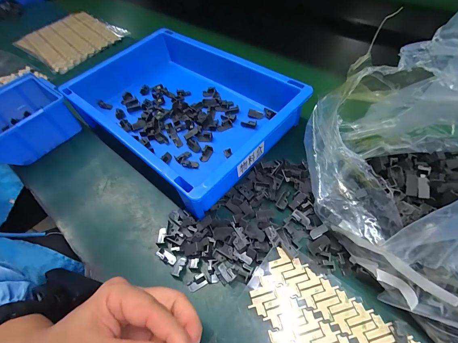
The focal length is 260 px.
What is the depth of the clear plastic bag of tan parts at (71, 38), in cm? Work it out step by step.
Edges: (13, 44), (129, 33)
Physical size ≈ 27.0 cm
Size in the image = √((129 − 13)² + (44 − 33)²) = 117 px
Distance = focal length × physical size ÷ size in the image = 260 × 27.0 ÷ 117 = 60.0 cm
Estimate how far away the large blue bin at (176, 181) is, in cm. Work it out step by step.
Edges: (79, 74), (210, 208)
Physical size ≈ 27.3 cm
Size in the image = √((210 − 79)² + (208 − 74)²) = 187 px
Distance = focal length × physical size ÷ size in the image = 260 × 27.3 ÷ 187 = 38.0 cm
